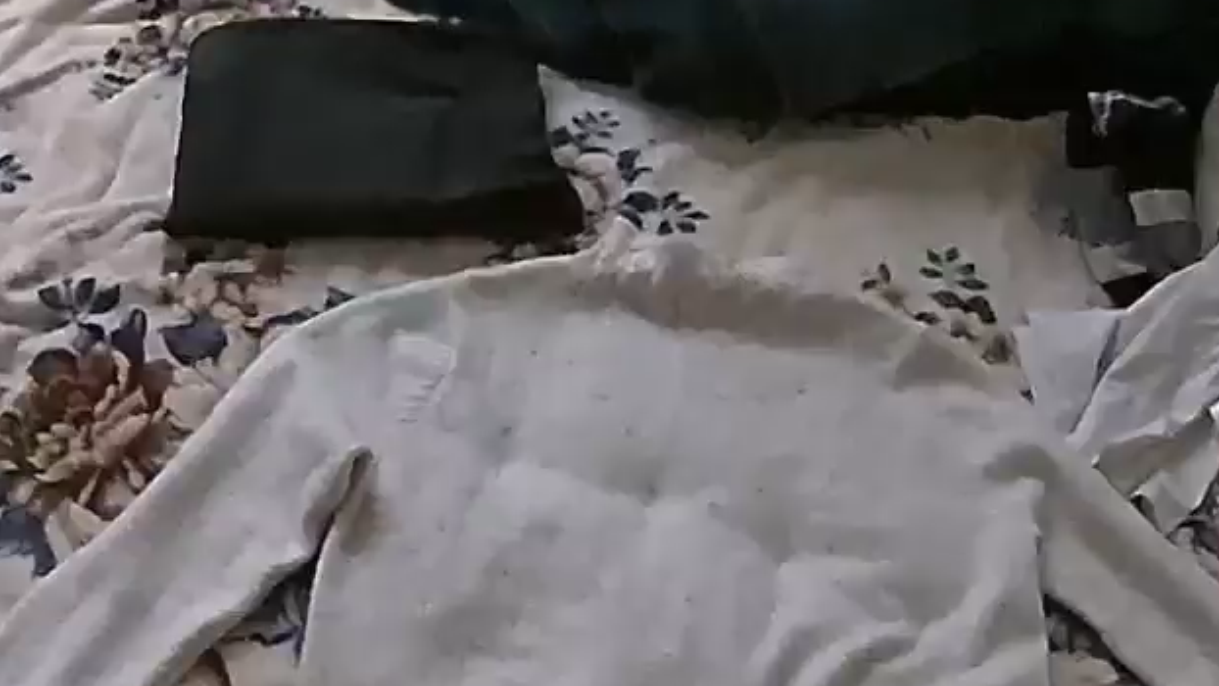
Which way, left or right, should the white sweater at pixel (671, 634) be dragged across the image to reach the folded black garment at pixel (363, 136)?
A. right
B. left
B. left

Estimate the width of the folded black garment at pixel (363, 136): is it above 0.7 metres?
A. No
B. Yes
A. No

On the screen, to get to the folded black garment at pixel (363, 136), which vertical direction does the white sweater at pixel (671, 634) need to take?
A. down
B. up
B. up

